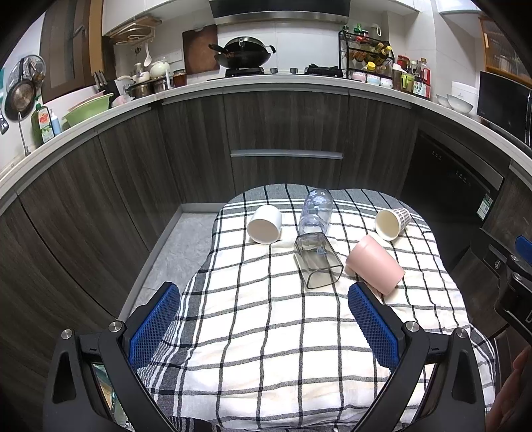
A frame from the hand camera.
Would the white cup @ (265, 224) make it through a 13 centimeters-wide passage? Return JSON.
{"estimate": true}
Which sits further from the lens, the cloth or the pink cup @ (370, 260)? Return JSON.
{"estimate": "pink cup"}
